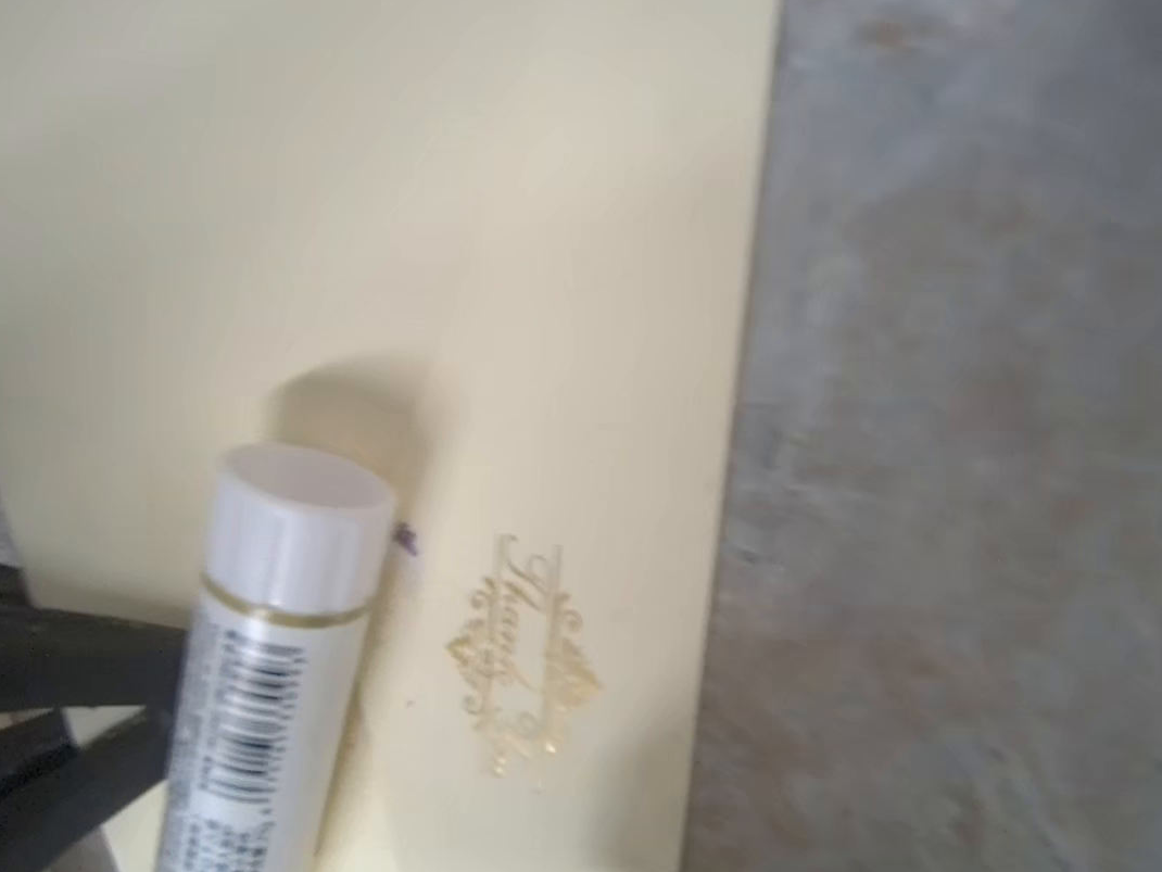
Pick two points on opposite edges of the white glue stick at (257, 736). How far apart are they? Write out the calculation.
Physical size ≈ 2.4 cm
Edges: (176, 721), (337, 751)
Apparent size = sqrt((337 - 176)^2 + (751 - 721)^2) = 164 px
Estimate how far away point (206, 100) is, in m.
0.120
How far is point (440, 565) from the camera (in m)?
0.113
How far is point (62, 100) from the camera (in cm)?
13.5
